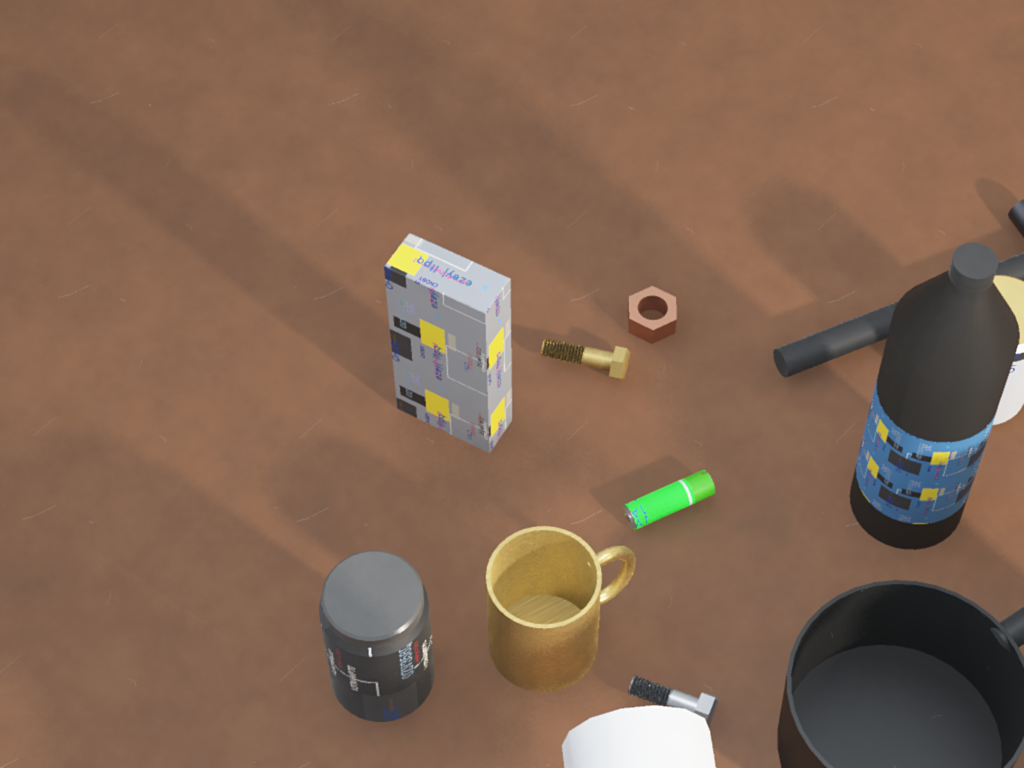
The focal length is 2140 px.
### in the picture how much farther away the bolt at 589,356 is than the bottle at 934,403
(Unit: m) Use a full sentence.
The bolt at 589,356 sits deeper in the scene than the bottle at 934,403, by 0.25 m.

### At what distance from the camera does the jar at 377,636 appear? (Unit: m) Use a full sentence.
Looking through the camera, the jar at 377,636 is about 1.46 m away.

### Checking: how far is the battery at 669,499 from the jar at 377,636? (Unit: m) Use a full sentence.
Between the battery at 669,499 and the jar at 377,636, the distance is 0.30 m.

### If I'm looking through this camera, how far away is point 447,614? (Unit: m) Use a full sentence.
The estimated depth of point 447,614 from the camera is 1.62 m.

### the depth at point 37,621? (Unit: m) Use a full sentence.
The distance from the camera to point 37,621 comes out to 1.61 m.

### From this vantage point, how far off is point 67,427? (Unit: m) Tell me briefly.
The depth of point 67,427 is 1.71 m.

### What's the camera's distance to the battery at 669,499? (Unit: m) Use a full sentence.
By my estimate, the battery at 669,499 is 1.65 m from the camera.

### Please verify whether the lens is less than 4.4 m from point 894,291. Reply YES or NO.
YES

